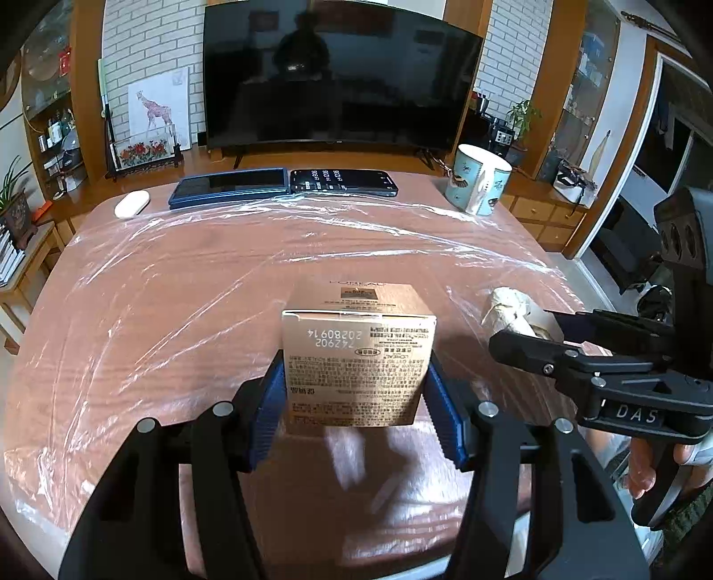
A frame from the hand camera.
Operator: distance from camera to the white mouse at <132, 203> in mm? Return JSON.
Robot: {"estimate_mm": 269}
Operator: distance from camera to the mug at <478, 185> in mm? Return JSON.
Robot: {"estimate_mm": 320}
Operator: distance from camera to the spot at <380, 80> in mm? Return JSON.
Robot: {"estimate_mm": 935}
Operator: distance from camera to the dark television at <343, 76> in mm? Return JSON.
Robot: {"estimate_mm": 898}
Operator: distance from camera to the table at <178, 312> in mm? Return JSON.
Robot: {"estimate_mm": 194}
Operator: distance from camera to the phone at <343, 182> in mm? Return JSON.
Robot: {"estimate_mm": 350}
Operator: For the spot at <178, 273> and the tan cardboard box at <359, 362>, which is farther from the camera? Return JSON.
Robot: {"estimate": "spot at <178, 273>"}
